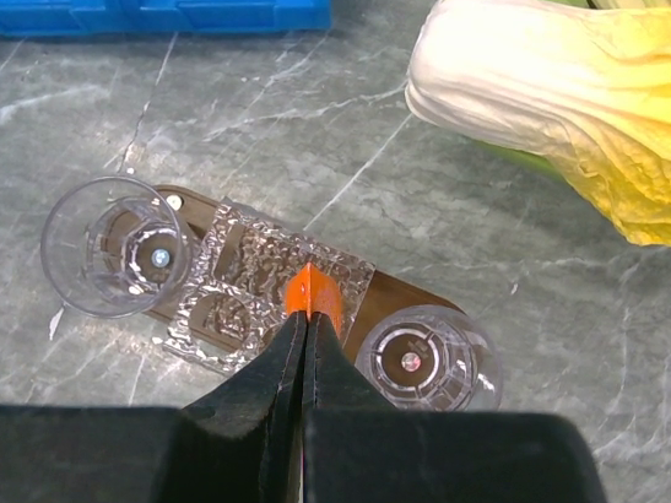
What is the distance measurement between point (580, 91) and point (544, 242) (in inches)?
6.75

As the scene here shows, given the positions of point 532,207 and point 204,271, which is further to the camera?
point 532,207

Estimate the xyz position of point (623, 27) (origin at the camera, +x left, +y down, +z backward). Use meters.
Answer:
(-0.146, -0.114, -0.249)

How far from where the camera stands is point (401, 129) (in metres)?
0.400

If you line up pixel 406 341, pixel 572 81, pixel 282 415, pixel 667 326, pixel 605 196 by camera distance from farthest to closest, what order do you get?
pixel 667 326 → pixel 406 341 → pixel 605 196 → pixel 572 81 → pixel 282 415

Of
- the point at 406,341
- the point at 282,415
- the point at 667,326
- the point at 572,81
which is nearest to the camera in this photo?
the point at 282,415

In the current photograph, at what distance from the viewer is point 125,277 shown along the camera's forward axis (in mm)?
356

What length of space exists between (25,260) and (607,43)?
43.7 centimetres

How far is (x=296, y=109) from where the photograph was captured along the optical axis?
402 mm

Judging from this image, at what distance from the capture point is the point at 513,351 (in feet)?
1.260

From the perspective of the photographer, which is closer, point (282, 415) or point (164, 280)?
point (282, 415)

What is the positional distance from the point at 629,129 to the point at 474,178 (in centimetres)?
16.0

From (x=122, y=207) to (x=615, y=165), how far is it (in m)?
0.295

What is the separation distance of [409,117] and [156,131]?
0.210m

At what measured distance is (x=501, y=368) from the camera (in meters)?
0.379

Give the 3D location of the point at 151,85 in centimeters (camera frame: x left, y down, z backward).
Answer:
(15.5, -14.0, -40.5)

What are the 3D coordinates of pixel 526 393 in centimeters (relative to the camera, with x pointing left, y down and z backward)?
(-15.1, 11.2, -38.1)

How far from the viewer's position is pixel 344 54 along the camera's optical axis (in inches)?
15.96

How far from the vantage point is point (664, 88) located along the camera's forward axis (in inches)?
9.10

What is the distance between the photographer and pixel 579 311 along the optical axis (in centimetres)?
38.6

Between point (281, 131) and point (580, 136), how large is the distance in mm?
230

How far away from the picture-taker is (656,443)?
0.377 metres

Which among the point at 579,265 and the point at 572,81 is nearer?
the point at 572,81
